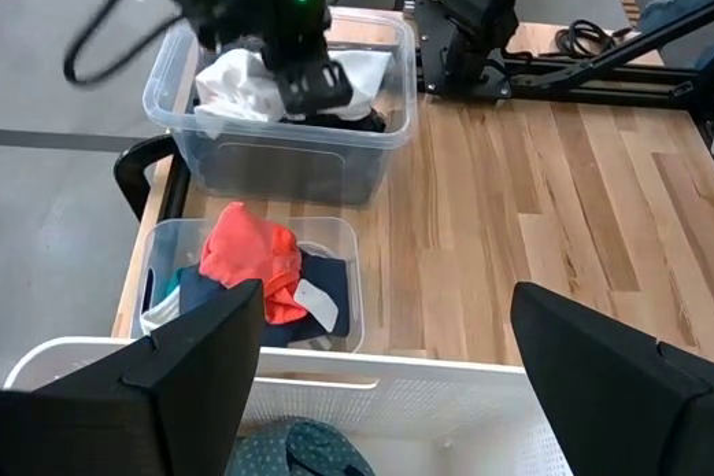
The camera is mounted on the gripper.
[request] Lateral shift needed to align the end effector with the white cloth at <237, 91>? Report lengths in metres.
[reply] 0.121 left
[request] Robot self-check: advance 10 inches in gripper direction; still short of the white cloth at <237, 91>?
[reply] Yes
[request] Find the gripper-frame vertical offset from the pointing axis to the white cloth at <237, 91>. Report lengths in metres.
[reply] 0.038 up
